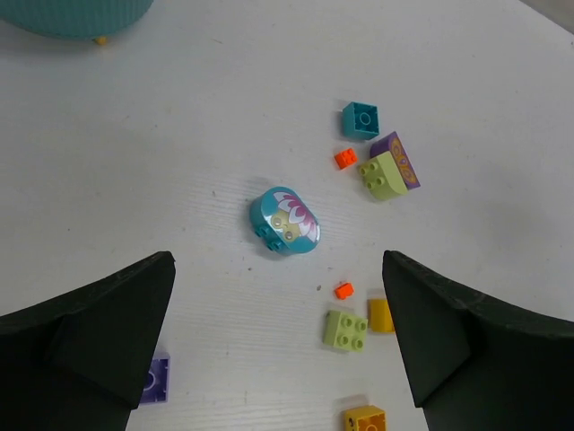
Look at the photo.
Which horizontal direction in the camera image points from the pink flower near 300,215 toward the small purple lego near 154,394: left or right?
left
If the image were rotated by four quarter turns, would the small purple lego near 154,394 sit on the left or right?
left
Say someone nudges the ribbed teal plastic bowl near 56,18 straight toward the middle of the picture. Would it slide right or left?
right
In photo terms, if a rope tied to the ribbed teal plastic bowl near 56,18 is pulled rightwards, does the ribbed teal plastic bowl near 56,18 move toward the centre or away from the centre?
toward the centre
